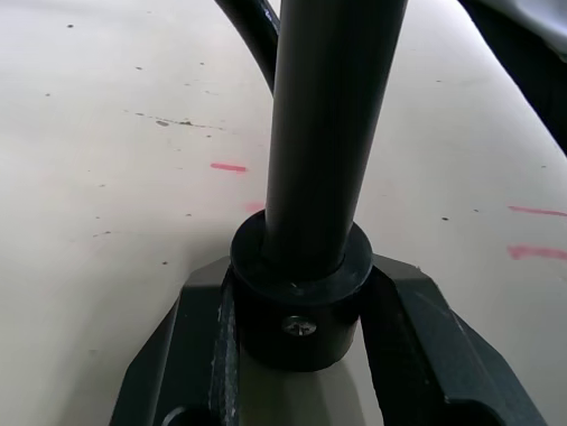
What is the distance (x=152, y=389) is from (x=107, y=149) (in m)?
0.097

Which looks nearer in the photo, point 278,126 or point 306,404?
point 278,126

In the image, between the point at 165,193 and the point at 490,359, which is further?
the point at 165,193

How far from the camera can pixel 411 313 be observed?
0.070 m

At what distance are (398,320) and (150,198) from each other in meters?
0.082

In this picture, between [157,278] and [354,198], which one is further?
[157,278]

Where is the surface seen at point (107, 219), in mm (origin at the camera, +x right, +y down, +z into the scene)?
(-48, 2, 118)

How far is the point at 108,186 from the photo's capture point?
12.7 cm

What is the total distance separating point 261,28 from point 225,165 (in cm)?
6.7

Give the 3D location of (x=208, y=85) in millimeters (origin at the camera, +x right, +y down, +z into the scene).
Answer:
(-29, -49, 170)

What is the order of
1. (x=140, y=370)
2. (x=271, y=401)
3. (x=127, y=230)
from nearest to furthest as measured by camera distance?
(x=140, y=370)
(x=271, y=401)
(x=127, y=230)

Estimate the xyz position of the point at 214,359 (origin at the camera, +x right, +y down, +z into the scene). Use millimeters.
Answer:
(-10, 21, 62)

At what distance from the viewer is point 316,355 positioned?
8.6 cm

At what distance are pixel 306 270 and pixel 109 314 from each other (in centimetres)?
5.1

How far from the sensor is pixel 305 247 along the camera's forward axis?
0.076m

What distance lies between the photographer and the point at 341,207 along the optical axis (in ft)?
0.237

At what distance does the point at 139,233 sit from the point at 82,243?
0.015 m

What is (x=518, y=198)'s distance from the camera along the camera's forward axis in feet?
0.509

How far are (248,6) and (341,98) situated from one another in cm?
3.0

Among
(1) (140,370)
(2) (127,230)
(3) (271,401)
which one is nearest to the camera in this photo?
(1) (140,370)

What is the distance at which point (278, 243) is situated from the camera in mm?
78

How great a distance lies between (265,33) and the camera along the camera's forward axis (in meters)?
0.079

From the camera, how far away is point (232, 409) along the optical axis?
68 mm
